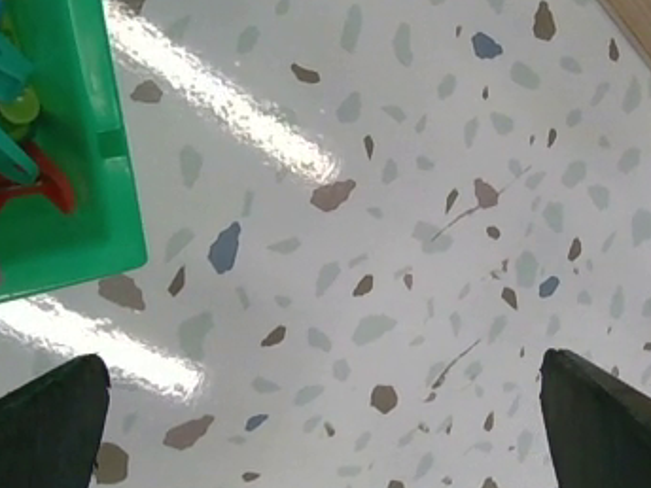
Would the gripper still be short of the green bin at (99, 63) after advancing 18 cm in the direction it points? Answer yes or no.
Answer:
No.
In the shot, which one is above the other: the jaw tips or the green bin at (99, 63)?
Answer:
The green bin at (99, 63).
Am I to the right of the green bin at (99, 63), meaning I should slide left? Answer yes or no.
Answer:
Yes.
